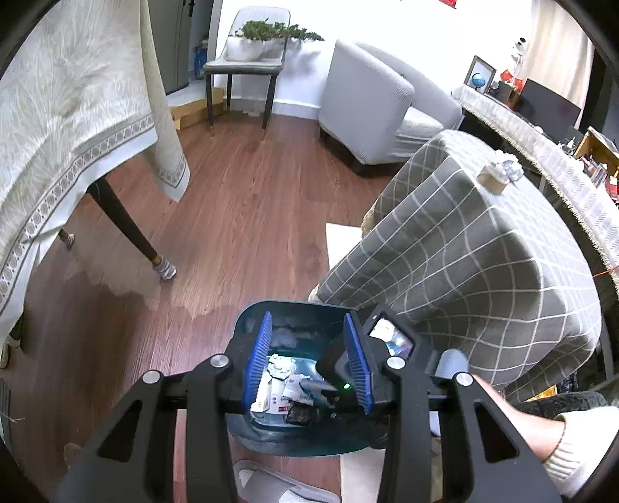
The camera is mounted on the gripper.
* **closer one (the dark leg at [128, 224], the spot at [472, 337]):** The spot at [472, 337]
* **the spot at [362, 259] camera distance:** 38.4 cm
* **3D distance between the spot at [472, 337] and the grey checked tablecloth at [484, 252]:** 11.5 cm
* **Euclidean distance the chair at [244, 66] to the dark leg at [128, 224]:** 97.7 cm
